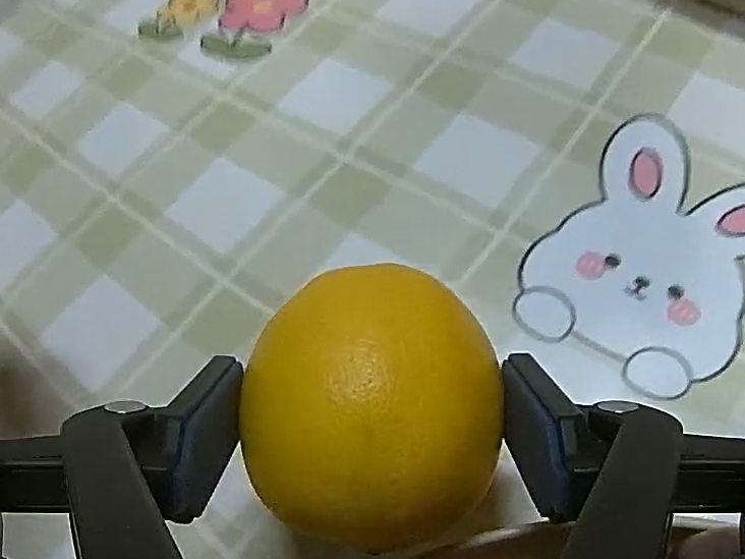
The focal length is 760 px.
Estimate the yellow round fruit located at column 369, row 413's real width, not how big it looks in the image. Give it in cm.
4.4 centimeters, roughly.
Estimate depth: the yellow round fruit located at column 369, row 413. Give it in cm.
Approximately 11.3 centimeters.
